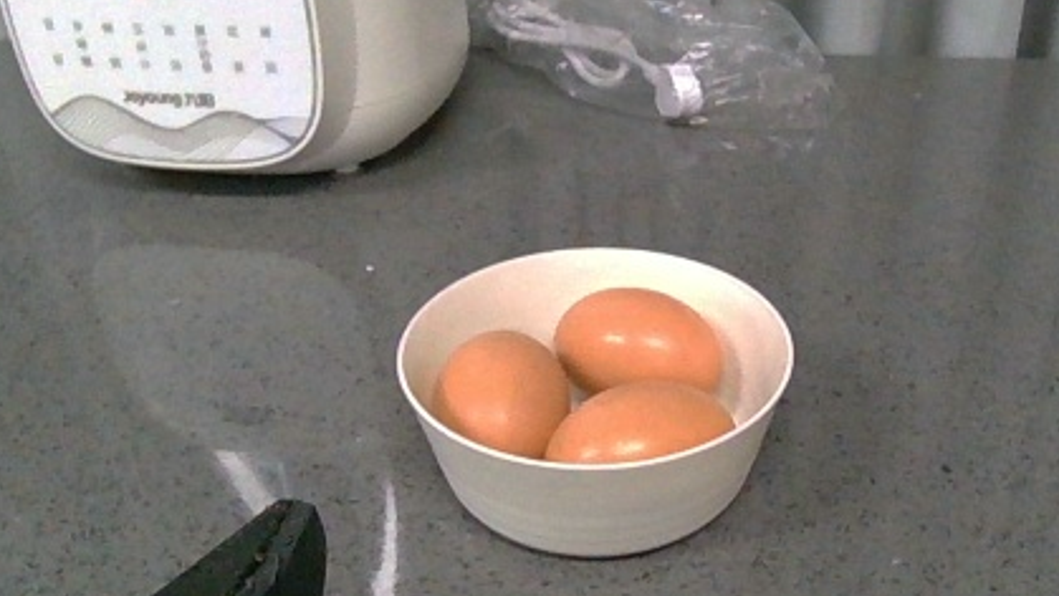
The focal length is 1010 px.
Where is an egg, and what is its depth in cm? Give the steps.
Location: (643, 337)
Opposite edges: (554, 339), (721, 343)
Size in the image = √((721 - 554)² + (343 - 339)²) = 167 px
Real size ≈ 5.5 cm
Depth = focal length · real size / size in the image = 1010 · 5.5 / 167 = 33.3 cm
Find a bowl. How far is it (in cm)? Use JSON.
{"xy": [597, 470], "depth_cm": 25.5}
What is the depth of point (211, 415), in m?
0.349
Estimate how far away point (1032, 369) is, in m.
0.373
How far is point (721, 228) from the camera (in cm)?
47.6
